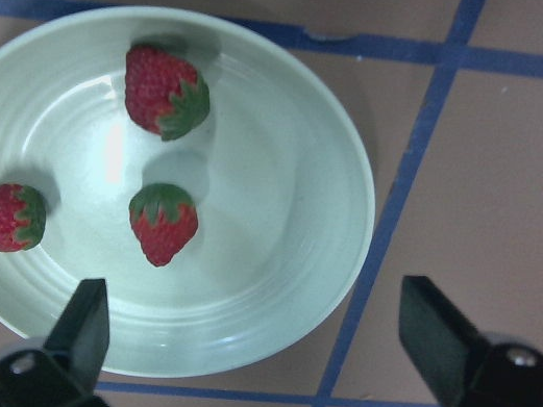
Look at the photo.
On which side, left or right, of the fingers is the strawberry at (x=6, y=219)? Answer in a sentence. To grasp the strawberry at (x=6, y=219), the jaws have to slide left.
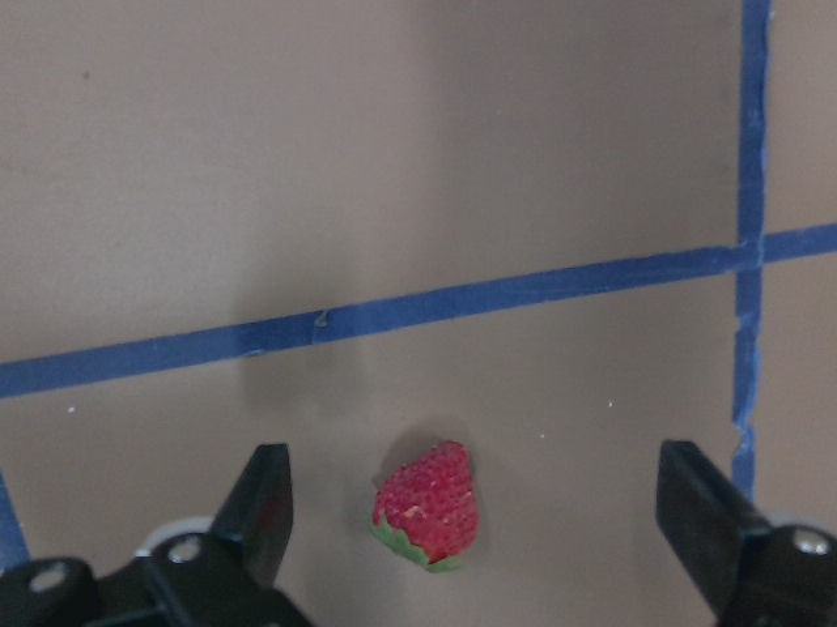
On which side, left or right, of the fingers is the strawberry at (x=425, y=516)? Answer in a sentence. To grasp the strawberry at (x=425, y=516), the jaws have to slide left.
